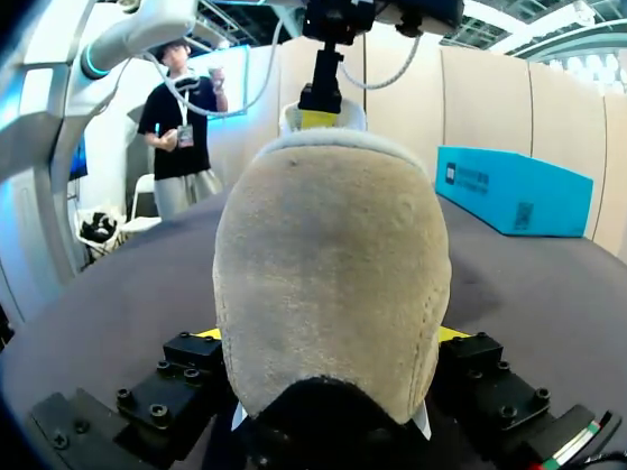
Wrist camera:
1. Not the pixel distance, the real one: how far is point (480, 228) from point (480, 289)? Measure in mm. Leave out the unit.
216
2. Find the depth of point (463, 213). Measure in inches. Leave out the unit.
17
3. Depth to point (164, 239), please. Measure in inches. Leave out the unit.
13
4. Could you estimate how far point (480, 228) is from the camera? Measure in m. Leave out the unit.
0.34
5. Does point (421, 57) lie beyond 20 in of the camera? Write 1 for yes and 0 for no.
1
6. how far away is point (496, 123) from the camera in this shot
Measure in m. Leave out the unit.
1.30
